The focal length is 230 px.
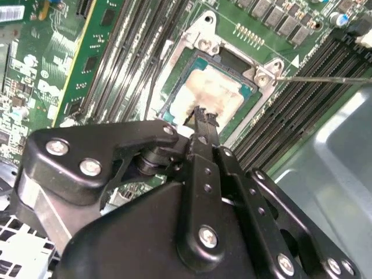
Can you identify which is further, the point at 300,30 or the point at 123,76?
the point at 123,76

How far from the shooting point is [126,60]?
15.5 centimetres

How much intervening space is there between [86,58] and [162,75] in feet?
0.163

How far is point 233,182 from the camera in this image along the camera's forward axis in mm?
100

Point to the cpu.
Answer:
(220, 88)

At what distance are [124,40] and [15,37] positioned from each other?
2.35 inches

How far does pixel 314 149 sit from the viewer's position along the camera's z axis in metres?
0.181

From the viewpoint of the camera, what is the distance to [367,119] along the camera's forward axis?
0.156 m

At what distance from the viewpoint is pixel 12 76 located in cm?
16.4

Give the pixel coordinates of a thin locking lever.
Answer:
(325, 80)

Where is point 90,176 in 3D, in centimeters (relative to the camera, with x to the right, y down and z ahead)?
(-2.7, 1.1, 6.5)

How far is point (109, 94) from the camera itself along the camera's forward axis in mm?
168

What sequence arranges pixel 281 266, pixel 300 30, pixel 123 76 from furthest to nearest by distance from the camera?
pixel 123 76, pixel 300 30, pixel 281 266

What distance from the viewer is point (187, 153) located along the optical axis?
10.8 centimetres

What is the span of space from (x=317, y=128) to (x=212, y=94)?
3.61 inches

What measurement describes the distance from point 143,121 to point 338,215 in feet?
0.432

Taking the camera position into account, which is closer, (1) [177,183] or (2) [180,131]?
(1) [177,183]

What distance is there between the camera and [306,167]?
17.9cm

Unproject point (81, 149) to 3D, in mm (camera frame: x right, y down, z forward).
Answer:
(-33, 4, 73)
